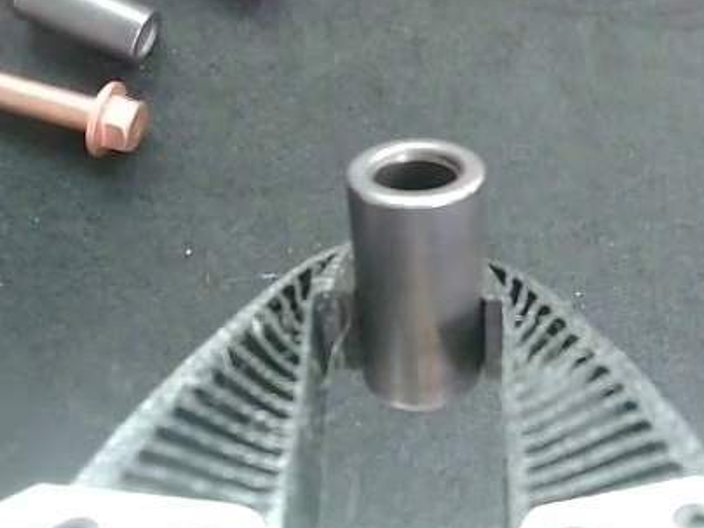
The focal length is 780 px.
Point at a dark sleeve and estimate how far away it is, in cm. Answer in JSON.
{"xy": [417, 203], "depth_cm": 10.9}
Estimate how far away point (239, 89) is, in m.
0.24
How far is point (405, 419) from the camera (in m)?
0.22
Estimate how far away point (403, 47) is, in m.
0.26
